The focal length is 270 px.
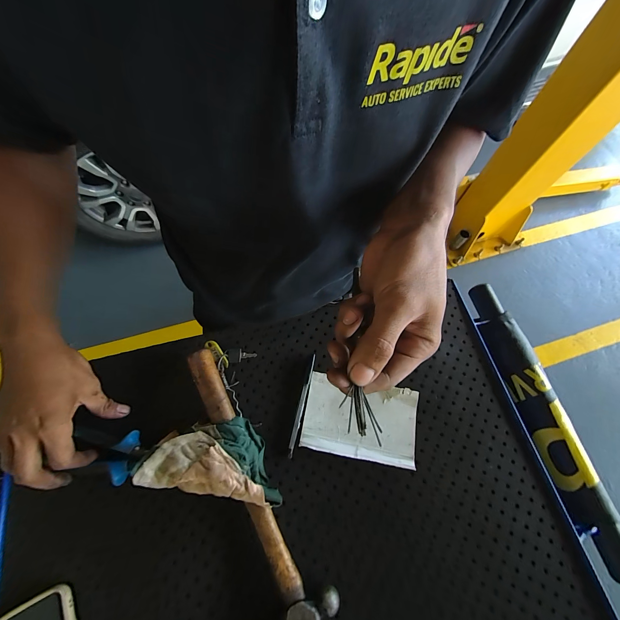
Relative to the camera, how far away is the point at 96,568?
31.4cm

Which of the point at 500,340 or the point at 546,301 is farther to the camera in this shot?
the point at 546,301

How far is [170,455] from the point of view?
0.989 ft

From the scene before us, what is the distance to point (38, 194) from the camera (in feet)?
0.981

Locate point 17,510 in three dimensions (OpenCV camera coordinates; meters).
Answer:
(-0.358, 0.245, 0.327)

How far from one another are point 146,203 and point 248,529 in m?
1.500

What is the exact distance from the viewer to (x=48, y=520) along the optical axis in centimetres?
32.7

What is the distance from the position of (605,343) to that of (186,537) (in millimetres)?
2052

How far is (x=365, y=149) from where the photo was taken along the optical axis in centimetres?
21.4

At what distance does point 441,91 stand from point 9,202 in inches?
16.80

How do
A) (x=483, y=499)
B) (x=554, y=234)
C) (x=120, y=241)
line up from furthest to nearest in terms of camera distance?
(x=554, y=234) > (x=120, y=241) > (x=483, y=499)

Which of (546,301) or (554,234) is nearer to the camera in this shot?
(546,301)

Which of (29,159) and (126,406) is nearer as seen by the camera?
(29,159)

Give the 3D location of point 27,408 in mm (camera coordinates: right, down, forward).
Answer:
(-297, 104, 282)

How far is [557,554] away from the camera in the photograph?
12.32 inches

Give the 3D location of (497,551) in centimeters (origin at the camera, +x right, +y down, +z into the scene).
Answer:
(22.0, 28.3, 31.4)

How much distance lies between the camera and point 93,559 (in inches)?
12.45

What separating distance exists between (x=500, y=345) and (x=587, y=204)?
2383mm

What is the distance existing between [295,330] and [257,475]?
0.191 metres

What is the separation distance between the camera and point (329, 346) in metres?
0.198

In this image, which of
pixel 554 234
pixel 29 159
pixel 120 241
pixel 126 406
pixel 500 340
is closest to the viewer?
pixel 29 159

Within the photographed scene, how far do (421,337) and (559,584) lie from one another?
0.359 metres

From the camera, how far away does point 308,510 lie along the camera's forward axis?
335 millimetres
